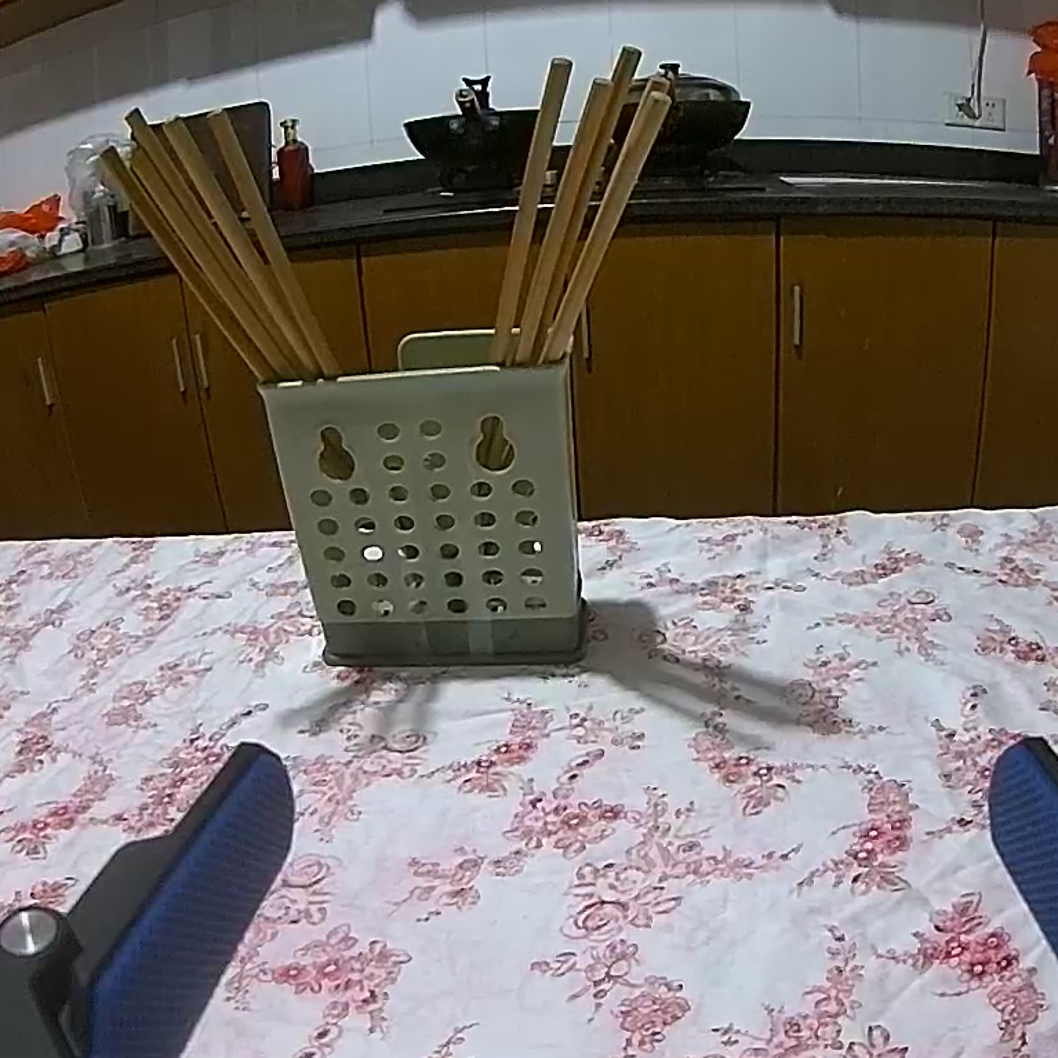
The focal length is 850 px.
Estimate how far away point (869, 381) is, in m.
1.559
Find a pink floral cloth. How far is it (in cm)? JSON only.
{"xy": [644, 1028], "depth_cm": 21.6}
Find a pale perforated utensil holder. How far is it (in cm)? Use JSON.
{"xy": [429, 480], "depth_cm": 35.5}
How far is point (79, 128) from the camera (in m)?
1.797
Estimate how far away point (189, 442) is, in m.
1.580
